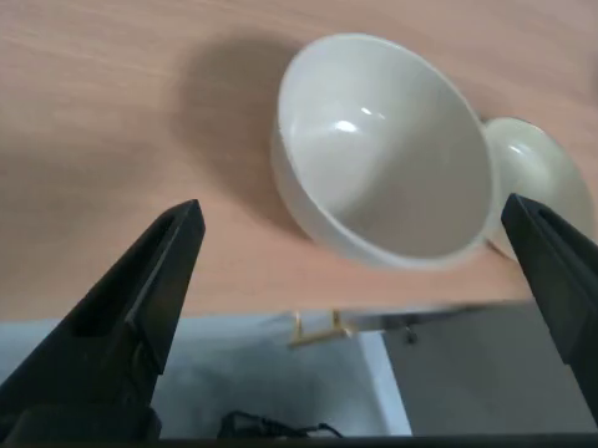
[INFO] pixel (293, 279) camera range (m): 0.233
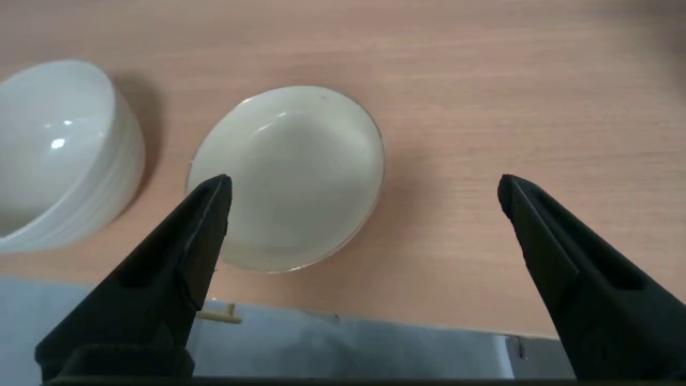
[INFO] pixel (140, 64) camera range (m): 0.324
